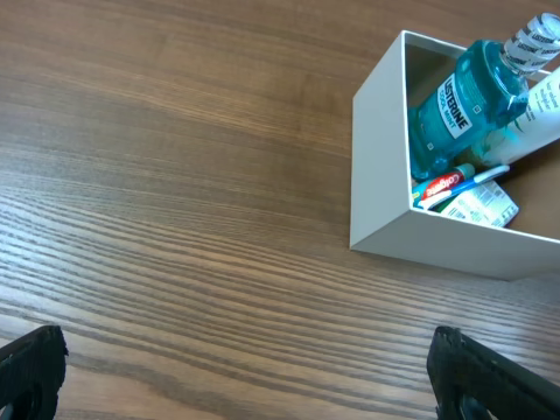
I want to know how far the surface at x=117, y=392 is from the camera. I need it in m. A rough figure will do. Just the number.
0.27
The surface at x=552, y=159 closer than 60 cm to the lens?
Yes
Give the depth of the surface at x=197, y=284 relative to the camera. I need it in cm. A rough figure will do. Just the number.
32
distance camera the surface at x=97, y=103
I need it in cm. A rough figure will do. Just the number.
36
